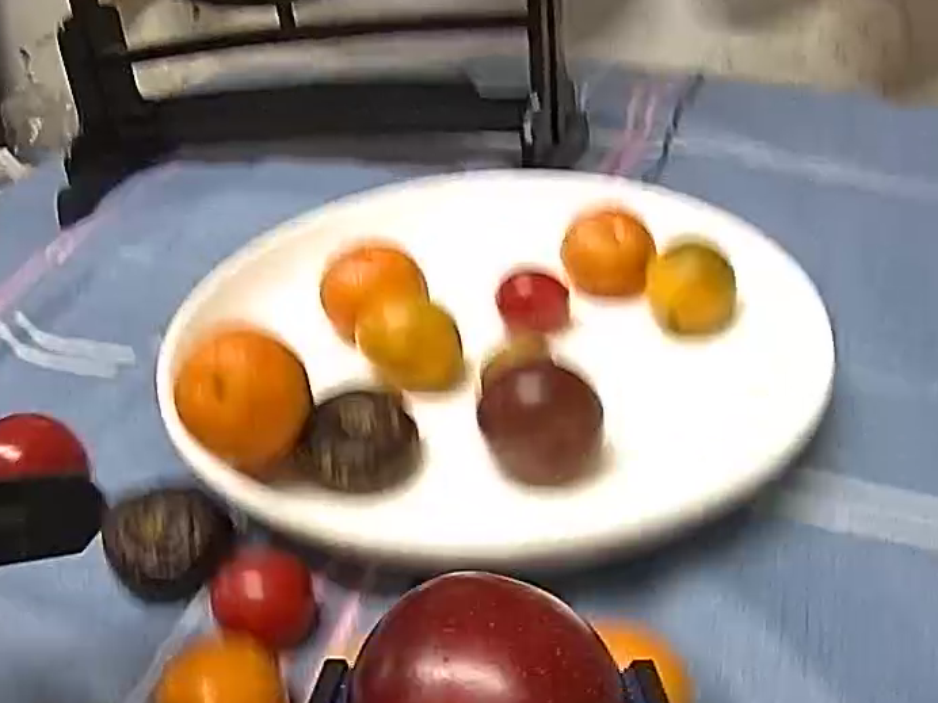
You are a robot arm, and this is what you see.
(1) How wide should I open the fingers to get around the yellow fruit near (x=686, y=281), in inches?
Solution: 1.4 inches.
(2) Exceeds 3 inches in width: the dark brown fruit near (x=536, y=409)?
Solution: No.
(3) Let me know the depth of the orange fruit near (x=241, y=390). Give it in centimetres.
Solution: 24.5 centimetres.
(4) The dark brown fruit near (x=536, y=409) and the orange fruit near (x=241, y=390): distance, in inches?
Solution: 3.5 inches.
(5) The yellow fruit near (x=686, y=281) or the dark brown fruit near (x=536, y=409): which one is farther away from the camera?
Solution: The yellow fruit.
